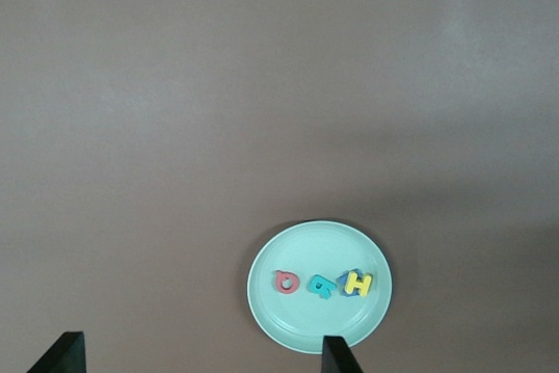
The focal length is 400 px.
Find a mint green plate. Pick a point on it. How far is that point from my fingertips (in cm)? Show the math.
Where the fingertips would meet: pixel (204, 356), depth: about 16.4 cm
Mint green plate: pixel (324, 248), depth: about 57.1 cm
Forward = object depth - fingertip depth = 57.1 - 16.4 = 40.7 cm
Right of the fingertips: about 14.5 cm
Down from the fingertips: about 0.1 cm
Distance = sqrt(forward^2 + right^2 + down^2) = sqrt(40.7^2 + 14.5^2 + 0.1^2) = 43.2 cm
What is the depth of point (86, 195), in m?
0.581
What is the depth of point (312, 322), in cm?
59.6
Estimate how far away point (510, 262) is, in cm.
56.2
